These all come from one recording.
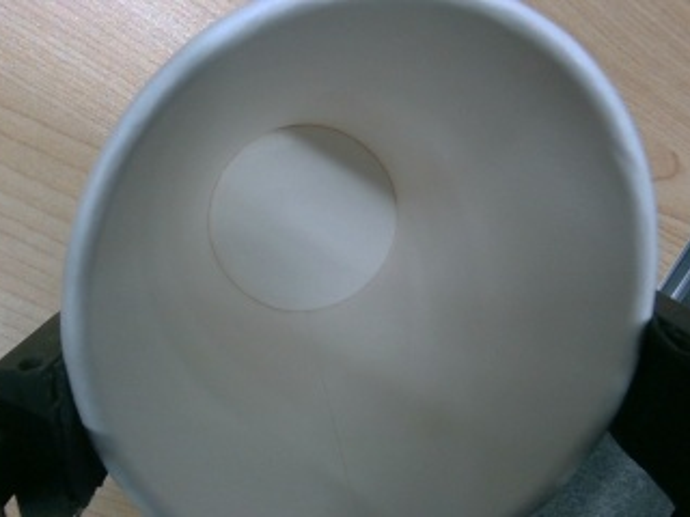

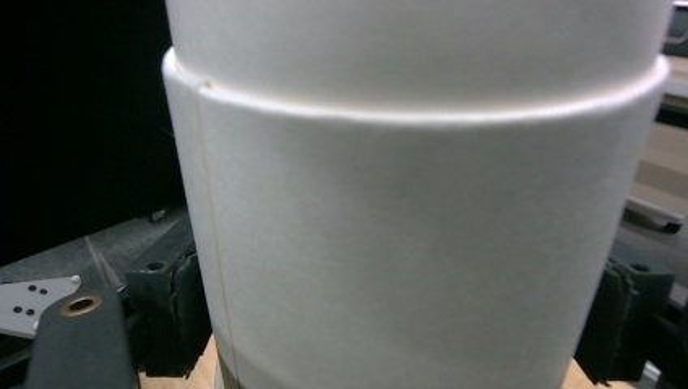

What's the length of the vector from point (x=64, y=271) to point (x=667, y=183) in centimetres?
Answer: about 209 cm
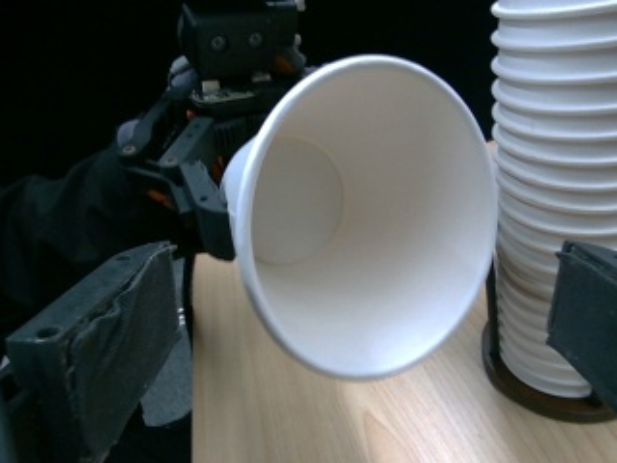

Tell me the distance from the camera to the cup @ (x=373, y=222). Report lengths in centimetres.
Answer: about 18 cm
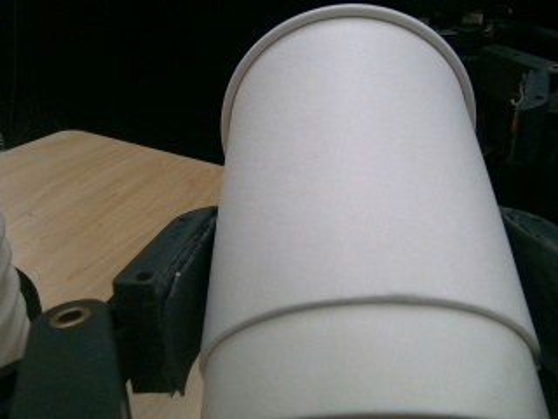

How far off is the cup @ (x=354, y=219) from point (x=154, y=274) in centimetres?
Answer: about 4 cm
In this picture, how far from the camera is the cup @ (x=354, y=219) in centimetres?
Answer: about 6 cm
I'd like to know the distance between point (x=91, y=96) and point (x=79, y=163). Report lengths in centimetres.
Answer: about 79 cm
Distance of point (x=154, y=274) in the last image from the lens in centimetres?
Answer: about 7 cm
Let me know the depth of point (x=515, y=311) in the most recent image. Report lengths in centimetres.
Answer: about 6 cm
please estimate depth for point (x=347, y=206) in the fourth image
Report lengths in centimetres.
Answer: about 6 cm
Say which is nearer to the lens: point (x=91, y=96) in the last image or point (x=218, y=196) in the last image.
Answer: point (x=218, y=196) in the last image
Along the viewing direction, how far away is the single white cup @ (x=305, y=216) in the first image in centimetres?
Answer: about 14 cm
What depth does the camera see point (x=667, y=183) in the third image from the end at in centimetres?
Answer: about 114 cm
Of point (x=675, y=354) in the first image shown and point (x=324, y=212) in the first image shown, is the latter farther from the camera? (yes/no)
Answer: yes
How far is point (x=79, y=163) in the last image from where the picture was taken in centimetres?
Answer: about 52 cm
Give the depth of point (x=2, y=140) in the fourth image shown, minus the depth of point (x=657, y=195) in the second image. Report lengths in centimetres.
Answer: 34 cm
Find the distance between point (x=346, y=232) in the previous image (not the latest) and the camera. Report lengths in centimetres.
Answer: about 20 cm
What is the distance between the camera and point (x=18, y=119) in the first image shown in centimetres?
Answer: about 14 cm
